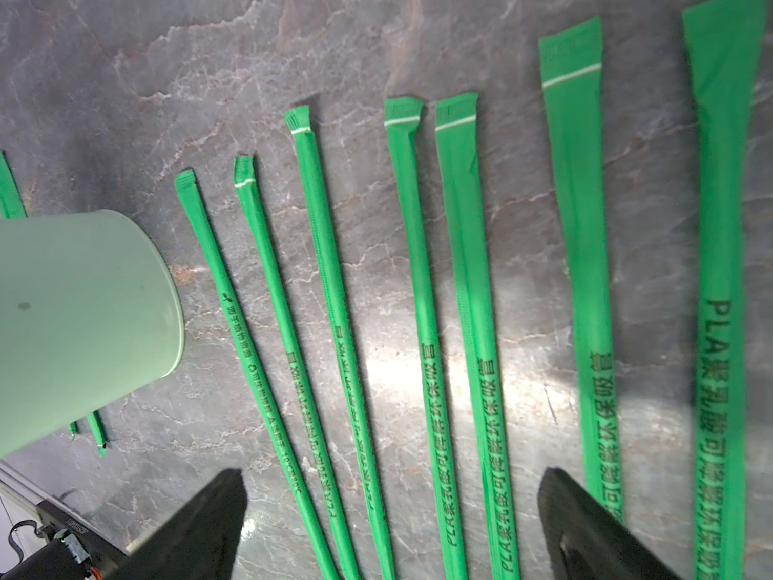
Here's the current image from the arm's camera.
Input: Please report the left/right offset of the mint-green cup from the gripper. Report lengths in centimetres. Return JSON. Positive means right.
Output: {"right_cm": -15.3}
Input: Up or down from the gripper's aim in the wrist cam: how far to the mint-green cup? Report lengths in centimetres. Return JSON. Use signs: + is up.
Output: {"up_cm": 1.1}
Input: Estimate how far from the lens the mint-green cup is. Report lengths in centimetres. Return JSON.
Output: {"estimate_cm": 15.0}
